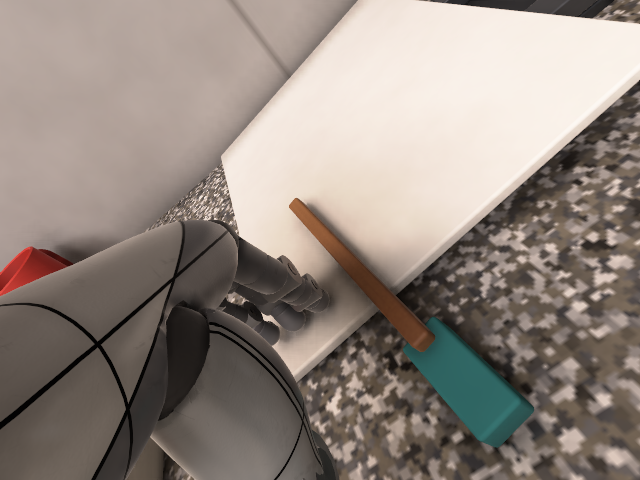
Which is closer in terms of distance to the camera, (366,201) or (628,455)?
(628,455)

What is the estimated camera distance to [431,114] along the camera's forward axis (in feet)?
0.816

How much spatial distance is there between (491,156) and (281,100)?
31.1 cm

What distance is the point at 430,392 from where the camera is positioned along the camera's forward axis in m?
0.175

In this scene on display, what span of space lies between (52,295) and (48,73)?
0.450m

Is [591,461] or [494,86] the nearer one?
[591,461]

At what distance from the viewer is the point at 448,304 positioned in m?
0.195

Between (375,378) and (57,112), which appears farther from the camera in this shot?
(57,112)

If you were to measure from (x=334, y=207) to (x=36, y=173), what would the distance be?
0.392 m

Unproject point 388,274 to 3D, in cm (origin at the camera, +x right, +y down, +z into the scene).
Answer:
(3.7, 1.9, 20.5)

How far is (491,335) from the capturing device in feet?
0.570

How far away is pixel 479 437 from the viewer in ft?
0.452

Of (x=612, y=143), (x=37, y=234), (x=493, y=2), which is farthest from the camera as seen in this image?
(x=37, y=234)

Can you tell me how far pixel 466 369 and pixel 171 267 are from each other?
0.120 meters

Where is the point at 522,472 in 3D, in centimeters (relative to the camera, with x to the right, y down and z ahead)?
(7.4, 8.5, 13.9)

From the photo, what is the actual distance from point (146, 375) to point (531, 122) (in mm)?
203

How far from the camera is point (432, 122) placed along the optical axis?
0.244m

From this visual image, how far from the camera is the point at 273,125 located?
428 mm

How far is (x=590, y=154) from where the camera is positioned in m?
0.197

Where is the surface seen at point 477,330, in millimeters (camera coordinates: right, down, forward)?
(74, 42, 179)

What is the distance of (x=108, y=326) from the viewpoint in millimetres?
66

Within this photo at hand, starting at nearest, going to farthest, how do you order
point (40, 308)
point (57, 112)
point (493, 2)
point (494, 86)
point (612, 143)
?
point (40, 308) < point (612, 143) < point (494, 86) < point (493, 2) < point (57, 112)

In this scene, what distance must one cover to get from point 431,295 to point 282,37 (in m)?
0.374
